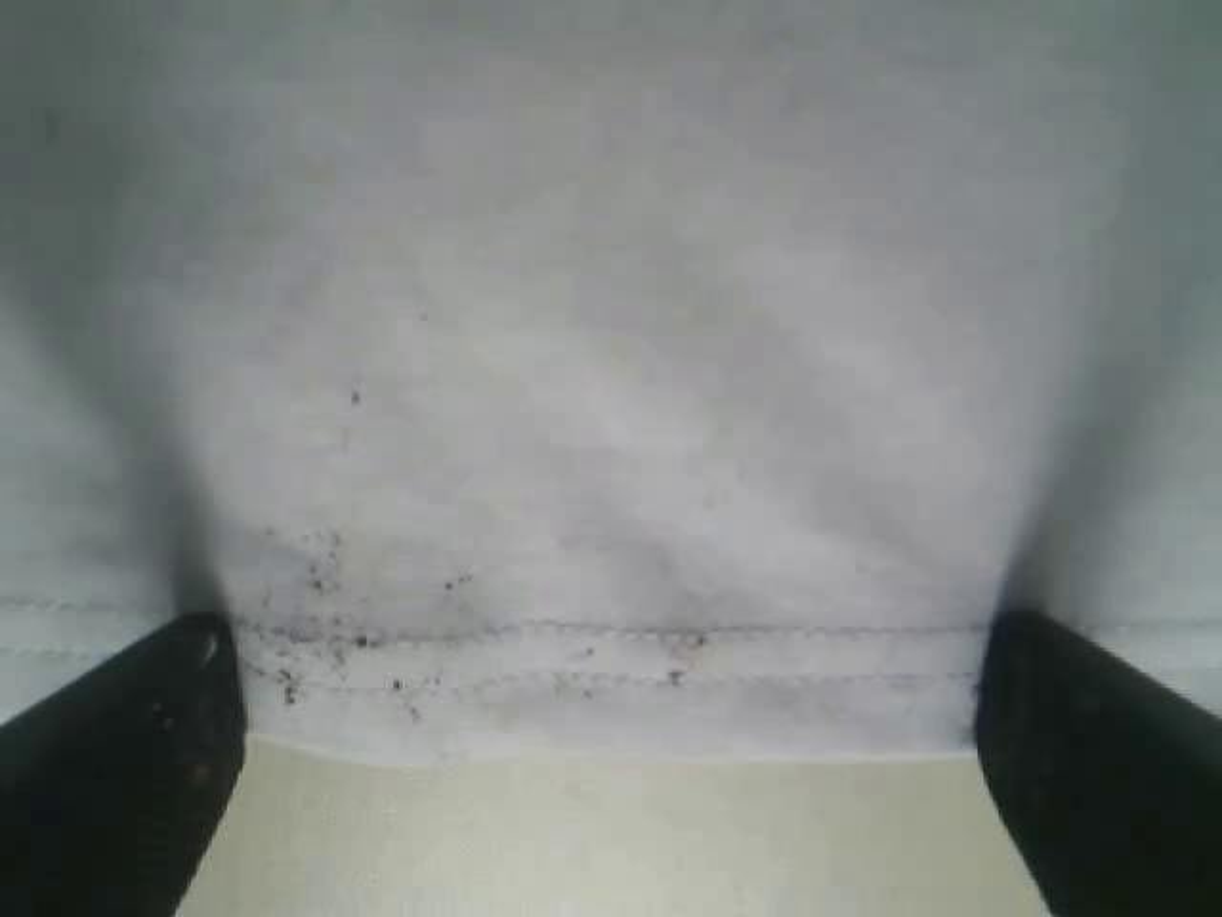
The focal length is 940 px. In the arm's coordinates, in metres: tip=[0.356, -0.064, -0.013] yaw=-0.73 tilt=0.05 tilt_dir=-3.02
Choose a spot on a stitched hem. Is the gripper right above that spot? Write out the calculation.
Stitched hem: at (629, 661)
Going straight down, the gripper lands at: (619, 684)
Offset right in the picture ≈ 0.001 m
Offset up in the picture ≈ 0.003 m
Picture right, in the arm's axes = (cos(yaw), sin(yaw)) = (cos(-0.73), sin(-0.73)) = (0.745, -0.667)
Picture up, in the arm's axes = (-sin(yaw), cos(yaw)) = (0.667, 0.745)
Move = offset right · picture right + offset up · picture up = 0.001 · (0.745, -0.667) + 0.003 · (0.667, 0.745) = (0.003, 0.002) m
New position = tip + move = (0.356, -0.064) + (0.003, 0.002) = (0.359, -0.062) m
Length of the move = √(0.003² + 0.002²) = 0.004 m
Lined up (within 0.02 m)? 0.004 < 0.02, so yes
